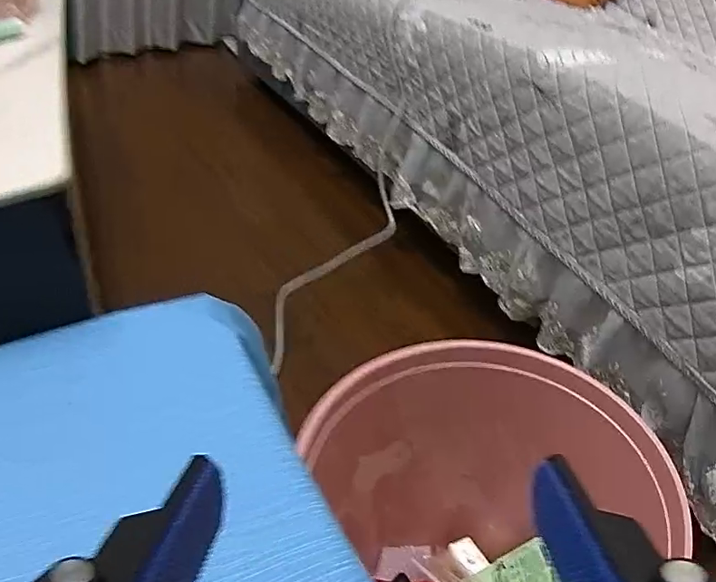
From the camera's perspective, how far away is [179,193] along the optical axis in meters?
1.100

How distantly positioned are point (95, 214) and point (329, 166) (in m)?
0.523

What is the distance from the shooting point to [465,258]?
824mm

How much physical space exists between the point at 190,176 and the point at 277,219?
0.887 feet

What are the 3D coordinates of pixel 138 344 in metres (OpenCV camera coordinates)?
(-0.133, 0.031, 0.319)

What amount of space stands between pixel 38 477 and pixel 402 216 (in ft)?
2.961

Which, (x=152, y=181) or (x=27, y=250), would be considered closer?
(x=27, y=250)

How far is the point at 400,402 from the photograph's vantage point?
1.282ft

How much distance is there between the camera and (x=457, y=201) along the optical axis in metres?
0.821

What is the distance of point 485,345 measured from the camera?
39.1 centimetres

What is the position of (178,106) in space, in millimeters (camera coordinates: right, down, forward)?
(-519, -534, 1491)

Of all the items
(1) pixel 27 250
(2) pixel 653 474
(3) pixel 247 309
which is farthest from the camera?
(3) pixel 247 309

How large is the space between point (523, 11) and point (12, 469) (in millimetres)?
993

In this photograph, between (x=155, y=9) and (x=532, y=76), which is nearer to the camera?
(x=532, y=76)

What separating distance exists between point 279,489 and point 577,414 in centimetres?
23.8

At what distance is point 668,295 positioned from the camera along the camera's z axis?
0.524 m

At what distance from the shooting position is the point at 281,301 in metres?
0.848

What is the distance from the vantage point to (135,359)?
1.014ft

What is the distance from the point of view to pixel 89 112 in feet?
4.711

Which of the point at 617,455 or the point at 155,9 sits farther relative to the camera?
the point at 155,9

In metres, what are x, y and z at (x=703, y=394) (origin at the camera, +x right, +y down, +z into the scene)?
(0.365, 0.106, 0.501)

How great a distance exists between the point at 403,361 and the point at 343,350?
1.365 ft

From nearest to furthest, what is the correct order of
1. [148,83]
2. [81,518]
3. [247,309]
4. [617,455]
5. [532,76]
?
[81,518] < [617,455] < [532,76] < [247,309] < [148,83]
